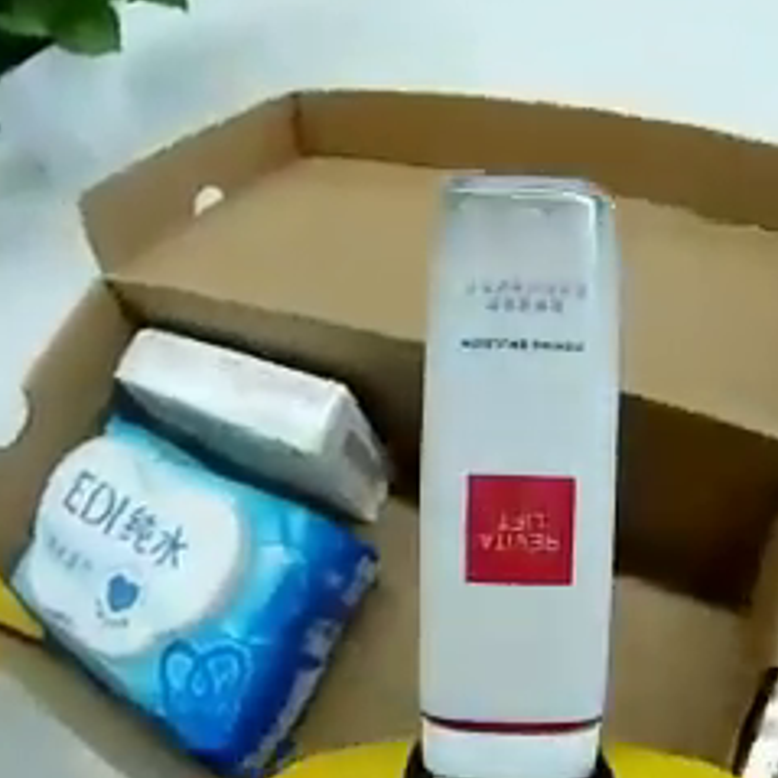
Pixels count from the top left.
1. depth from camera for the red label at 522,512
about 9.5 cm
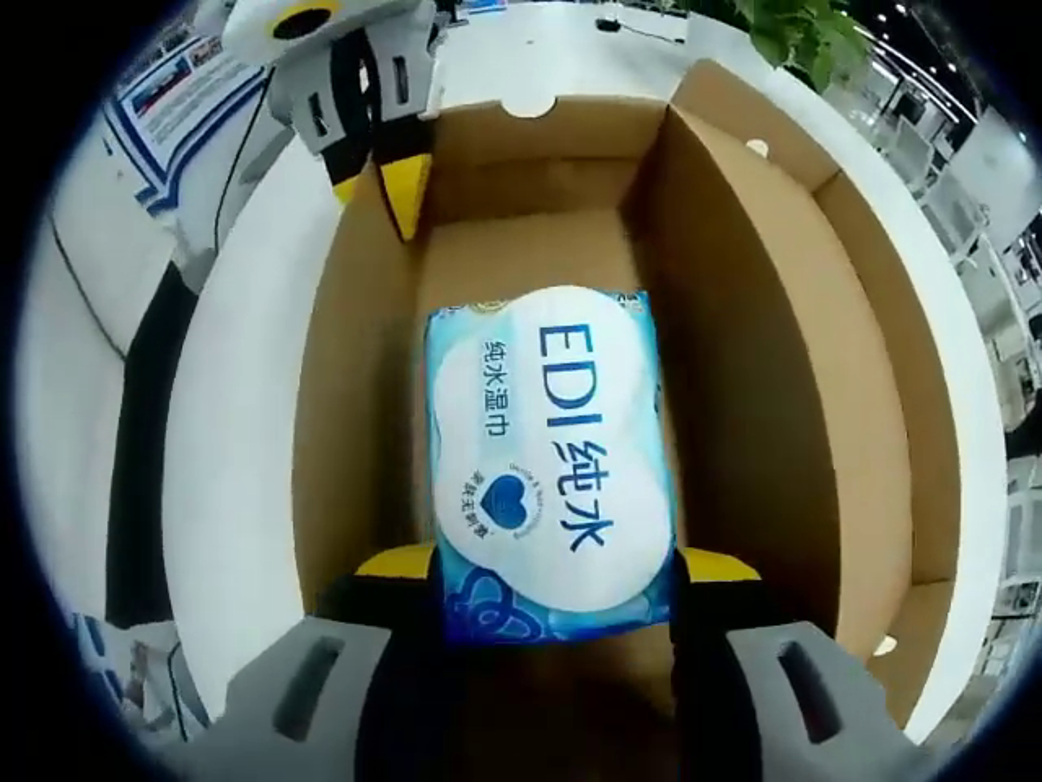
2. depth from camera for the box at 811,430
about 8.3 cm
